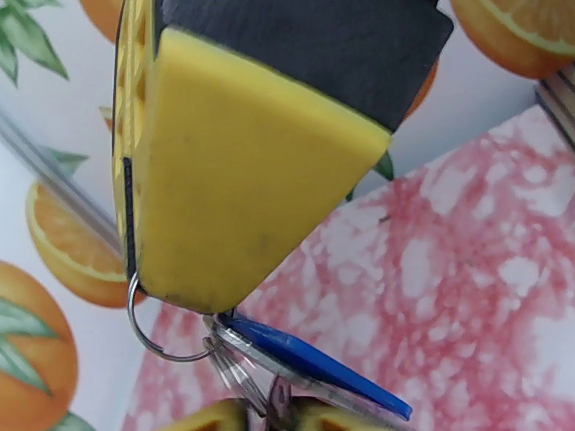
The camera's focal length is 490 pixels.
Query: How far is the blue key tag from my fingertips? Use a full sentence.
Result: Measured from the fingertips, the blue key tag is 0.015 meters away.
